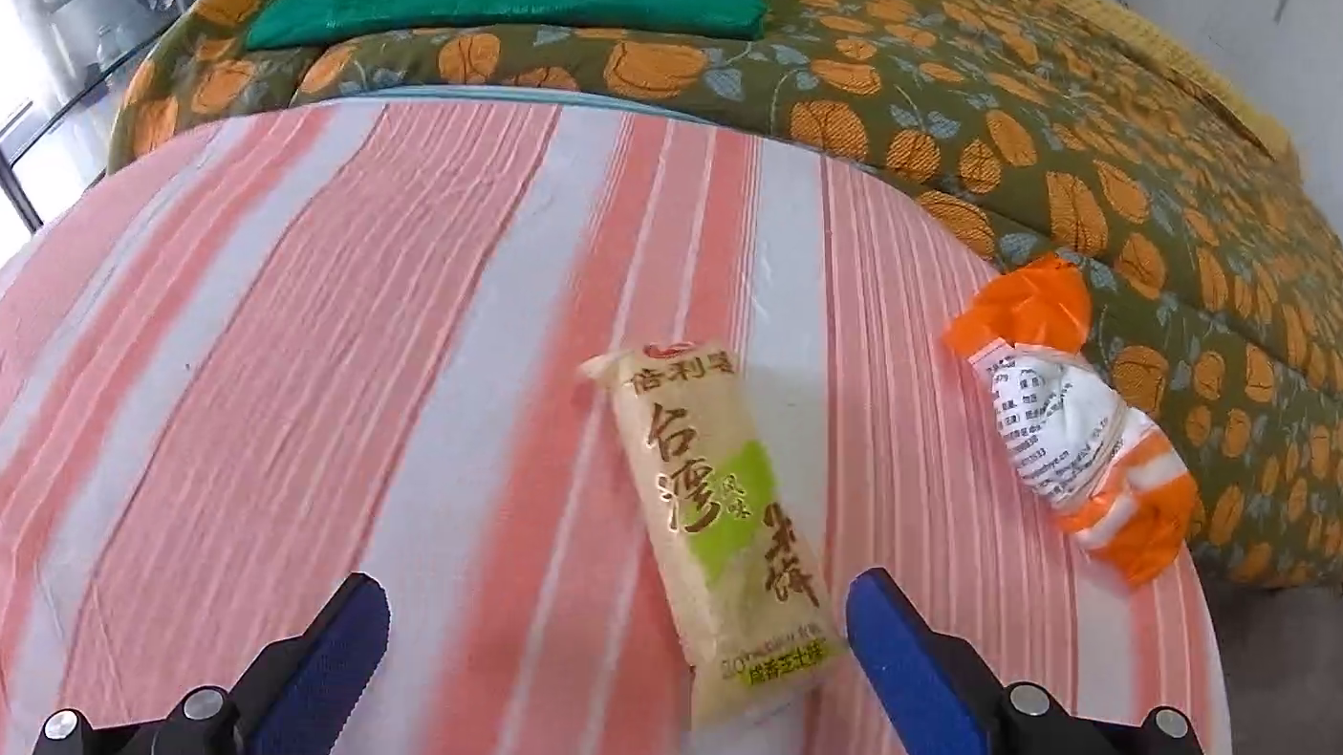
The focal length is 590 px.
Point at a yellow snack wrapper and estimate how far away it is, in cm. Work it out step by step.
Pixel: (721, 539)
Edges: (651, 542), (779, 502)
Size in pixels = sqrt((779 - 651)^2 + (542 - 502)^2) = 134 px
Actual size: about 2.8 cm
Distance from the camera = focal length * actual size / size in pixels = 590 * 2.8 / 134 = 12.3 cm
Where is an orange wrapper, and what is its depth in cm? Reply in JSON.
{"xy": [1070, 424], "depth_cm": 12.5}
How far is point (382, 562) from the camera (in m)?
0.13
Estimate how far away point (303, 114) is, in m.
0.23
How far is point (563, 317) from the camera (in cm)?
16.8
